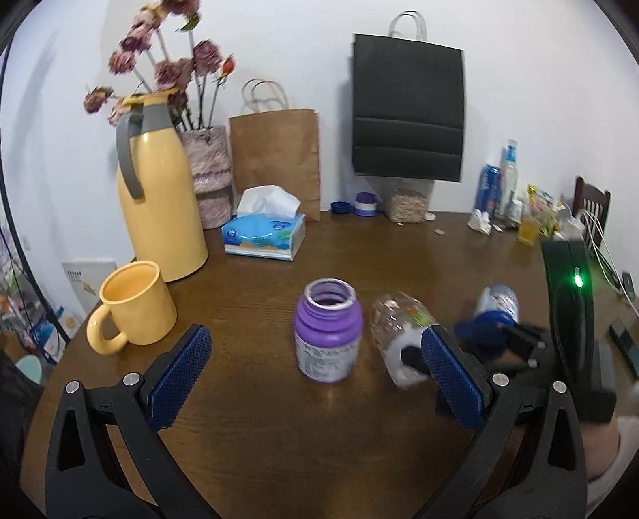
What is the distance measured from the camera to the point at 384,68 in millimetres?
381

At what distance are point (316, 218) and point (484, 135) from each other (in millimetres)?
570

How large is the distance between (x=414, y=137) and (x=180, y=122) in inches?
19.50

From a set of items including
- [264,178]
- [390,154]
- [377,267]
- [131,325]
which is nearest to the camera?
[131,325]

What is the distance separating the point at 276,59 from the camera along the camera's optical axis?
1.463 ft

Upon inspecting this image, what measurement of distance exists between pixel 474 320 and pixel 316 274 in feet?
0.812

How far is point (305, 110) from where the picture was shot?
484mm

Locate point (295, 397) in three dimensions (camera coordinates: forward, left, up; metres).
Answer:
(0.218, 0.023, -0.136)

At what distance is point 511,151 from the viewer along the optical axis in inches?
21.33

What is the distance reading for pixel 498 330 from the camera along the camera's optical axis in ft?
0.589

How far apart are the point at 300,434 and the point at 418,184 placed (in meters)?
0.648

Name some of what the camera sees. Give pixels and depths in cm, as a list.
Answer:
- cup (398, 324): 22.7 cm
- upright purple bottle (327, 330): 19.4 cm
- yellow mug (133, 304): 22.5 cm

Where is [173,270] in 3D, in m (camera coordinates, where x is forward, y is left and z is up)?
(0.363, 0.240, -0.019)

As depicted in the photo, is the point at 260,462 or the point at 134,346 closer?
the point at 260,462

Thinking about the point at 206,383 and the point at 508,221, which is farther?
the point at 508,221

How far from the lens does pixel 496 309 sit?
0.759 feet

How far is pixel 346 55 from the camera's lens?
17.64 inches

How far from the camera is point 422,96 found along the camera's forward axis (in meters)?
0.402
